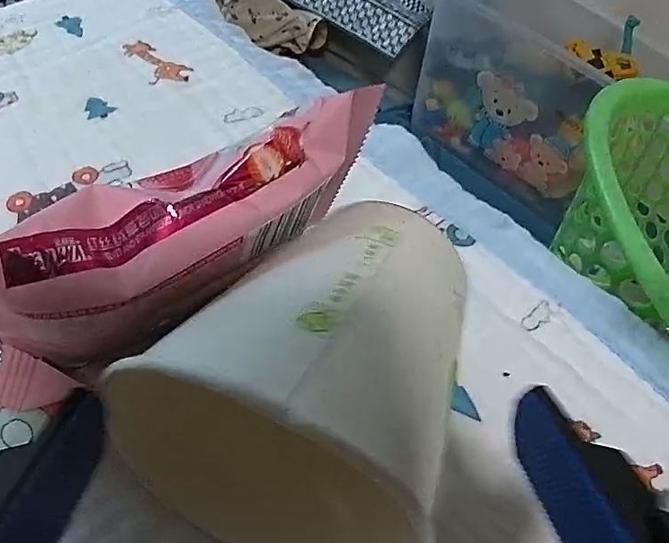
Tell me the distance between the surface at [76, 277] and the surface at [402, 120].

81.0 centimeters

Calculate the distance from the surface at [68, 82] to the surface at [394, 285].

21.2 centimeters

Given the surface at [402, 120] and the surface at [394, 285], return the one closer to the camera.

The surface at [394, 285]

